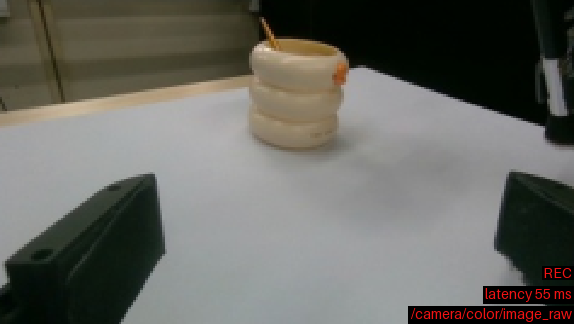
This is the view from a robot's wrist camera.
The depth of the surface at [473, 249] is 265 mm.
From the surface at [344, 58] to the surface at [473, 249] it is 212 mm.
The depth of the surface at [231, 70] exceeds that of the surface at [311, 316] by 1686 mm.
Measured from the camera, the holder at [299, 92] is 343 mm away.
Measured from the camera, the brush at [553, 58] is 186 mm away.
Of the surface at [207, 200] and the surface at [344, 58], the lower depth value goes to the surface at [207, 200].
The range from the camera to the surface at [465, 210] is 309 mm.
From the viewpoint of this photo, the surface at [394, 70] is 1195 mm away.
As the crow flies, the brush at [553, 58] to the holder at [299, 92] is 206 mm.
